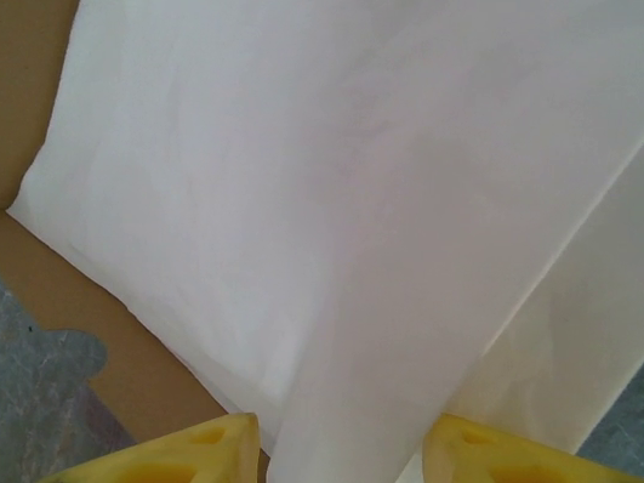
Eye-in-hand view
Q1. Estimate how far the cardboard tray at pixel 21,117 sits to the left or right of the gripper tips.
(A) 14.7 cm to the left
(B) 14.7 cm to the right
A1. A

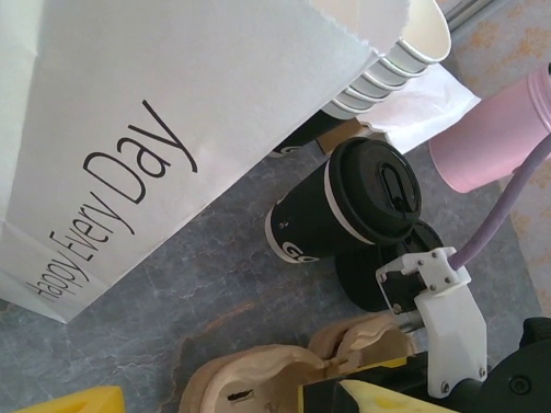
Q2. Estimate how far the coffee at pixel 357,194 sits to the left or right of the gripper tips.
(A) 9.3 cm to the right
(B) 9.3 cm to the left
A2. A

